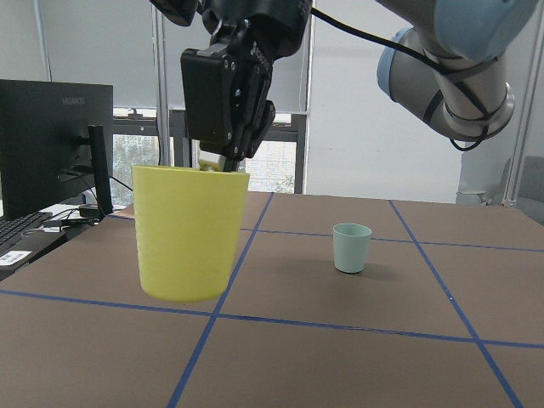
<question>If we want the green cup located at (350, 237) and the yellow cup located at (188, 208) less likely to touch, which way should the yellow cup located at (188, 208) be nudged sideways in the picture, right or left?
a) right
b) left</question>
<answer>b</answer>
<question>Judging sizes from this photo as if everything were the same distance away, would you underestimate or overestimate the size of the yellow cup located at (188, 208) relative to the green cup located at (350, 237)?
a) overestimate
b) underestimate</question>
<answer>a</answer>
<question>Which edge of the photo, left or right, is the yellow cup located at (188, 208) nearer to?
a) left
b) right</question>
<answer>a</answer>
<question>If they were exactly equal in size, which would fill more of the frame: the yellow cup located at (188, 208) or the green cup located at (350, 237)?
a) the green cup
b) the yellow cup</question>
<answer>b</answer>
